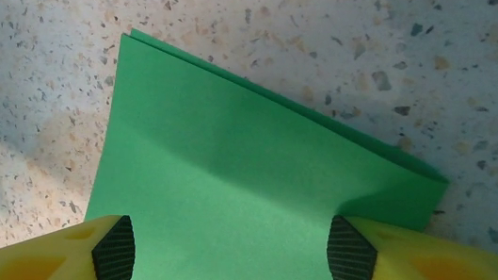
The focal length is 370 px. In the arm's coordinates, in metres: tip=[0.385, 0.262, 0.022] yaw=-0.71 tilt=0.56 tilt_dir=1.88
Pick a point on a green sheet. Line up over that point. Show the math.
Green sheet: at (231, 177)
Going straight down, the gripper lands at: (251, 214)
Gap right in the image ≈ -0.006 m
Gap up in the image ≈ 0.010 m
Image right, in the arm's axes = (cos(yaw), sin(yaw)) = (cos(-0.71), sin(-0.71)) = (0.758, -0.652)
Image up, in the arm's axes = (-sin(yaw), cos(yaw)) = (0.652, 0.758)
Move = gap right · image right + gap up · image up = -0.006 · (0.758, -0.652) + 0.010 · (0.652, 0.758) = (0.002, 0.011) m
Target = tip + move = (0.385, 0.262) + (0.002, 0.011) = (0.387, 0.273) m
Distance to move = √(0.002² + 0.011²) = 0.011 m
Lined up already (within 0.02 m)? 0.011 < 0.02, so yes
